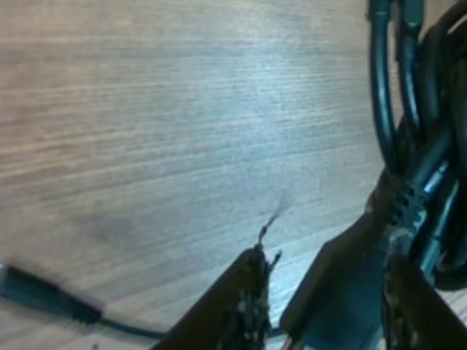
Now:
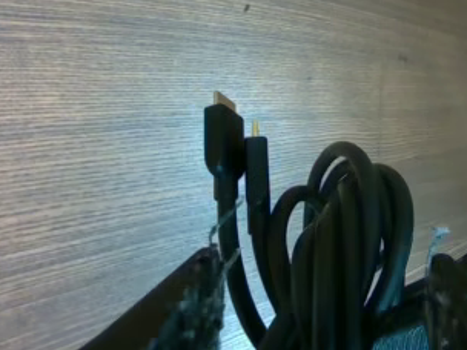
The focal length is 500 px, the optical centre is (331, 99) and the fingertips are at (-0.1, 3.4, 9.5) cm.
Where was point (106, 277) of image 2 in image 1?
[176, 198]
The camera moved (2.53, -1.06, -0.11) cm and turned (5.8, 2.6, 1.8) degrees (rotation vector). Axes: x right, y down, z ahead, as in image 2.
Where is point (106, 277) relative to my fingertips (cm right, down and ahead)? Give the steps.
Match in image 1: (176, 198)
Lens distortion: small
With the camera's turn undone = (176, 198) rotated by (-5.8, -2.6, -1.8) degrees = (150, 259)
Parallax in x = 150 − 106 = 44 px
Pixels from centre = 150 − 331 = -181 px
Depth = (focal length × move right − pixels from centre × move ahead) / parallax = (500 × 2.53 − (-181) × (-0.11)) / 44 = (1265 − 19.91) / 44 = 1245.09 / 44 = 28.3 cm
Right of the camera = (x − centre x) × depth / focal length = (106 − 331) × 28.3 / 500 = -12.7 cm
Down from the camera = (y − centre y) × depth / focal length = (277 − 99) × 28.3 / 500 = 10.1 cm
From the fingertips = (right, down, depth) − fingertips = (-12.7, 10.1, 28.3) − (-0.1, 3.4, 9.5) = (-12.6, 6.7, 18.8) cm
Is that point where the fingertips would close? no
